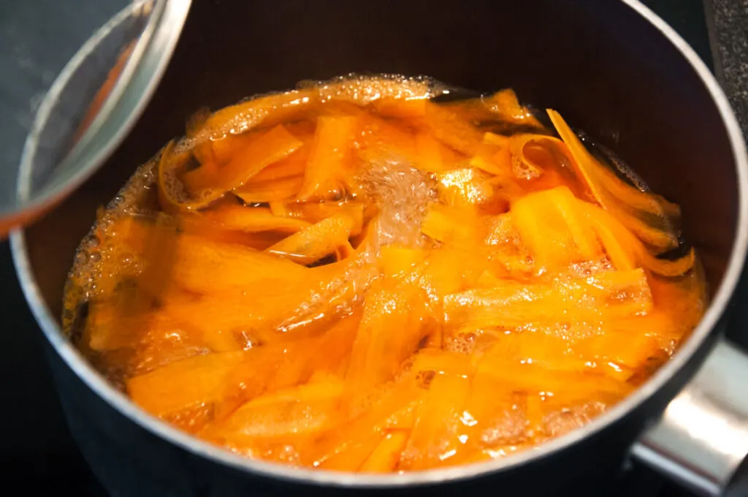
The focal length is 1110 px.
For this image, determine the depth of the orange carrot strip at 245,161. Answer in millimetres. A rough figure will do. Number only. 311
For this image, determine the depth of point 670,255. Answer in millimetres. A rough figure will do. Number only. 294
For this image, determine the depth of point 159,246. Answer in millimetres. A rough figure will do. Number only. 289
For this image, determine the depth of point 279,55. Answer in millimetres. A rough figure will do. Number only. 323
For this image, determine the depth of point 333,238. Answer in millimetres. A rough figure will do. Number only. 289
Length of the straight line joining point 670,255 and the orange carrot strip at 245,161? Answer in millimetres. A rough figure will do. Number only. 119
